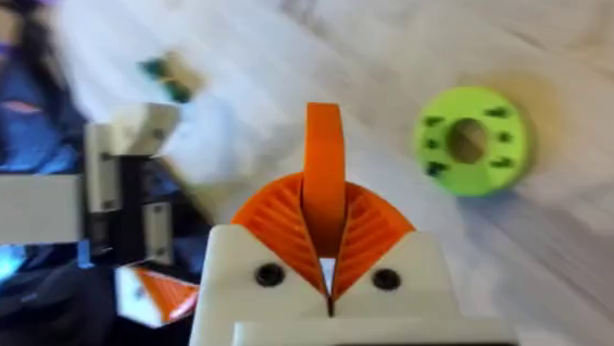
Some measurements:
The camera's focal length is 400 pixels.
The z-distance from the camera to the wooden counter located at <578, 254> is 28.1 centimetres.
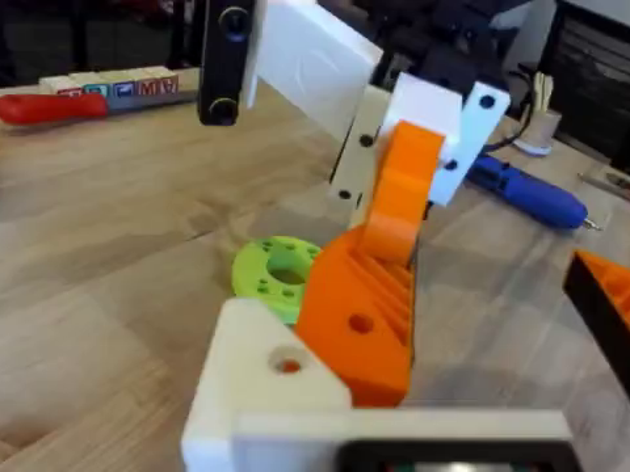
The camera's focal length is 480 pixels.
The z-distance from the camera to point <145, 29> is 330.1 centimetres.
